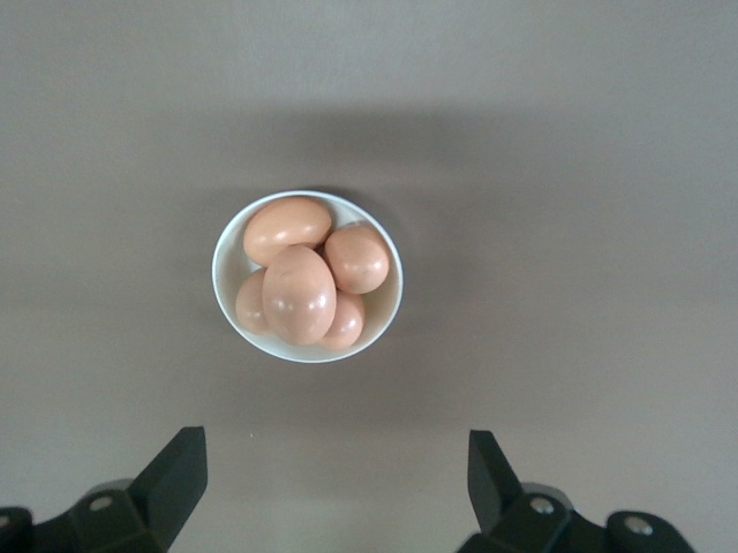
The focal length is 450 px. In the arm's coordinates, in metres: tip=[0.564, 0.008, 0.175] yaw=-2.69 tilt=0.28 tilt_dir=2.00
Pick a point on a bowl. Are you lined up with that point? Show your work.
Bowl: at (392, 303)
Where the gripper would land: (353, 294)
Gap right in the image ≈ 0.025 m
Gap up in the image ≈ -0.010 m
Image right, in the arm's axes = (cos(yaw), sin(yaw)) = (cos(-2.69), sin(-2.69)) = (-0.900, -0.436)
Image up, in the arm's axes = (-sin(yaw), cos(yaw)) = (0.436, -0.900)
Move = gap right × image right + gap up × image up = 0.025 × (-0.900, -0.436) + (-0.010) × (0.436, -0.900) = (-0.027, -0.002) m
New position = tip + move = (0.564, 0.008) + (-0.027, -0.002) = (0.537, 0.006) m
Length of the move = √((-0.027)² + (-0.002)²) = 0.027 m
Lined up (within 0.02 m)? 0.027 ≥ 0.02, so no
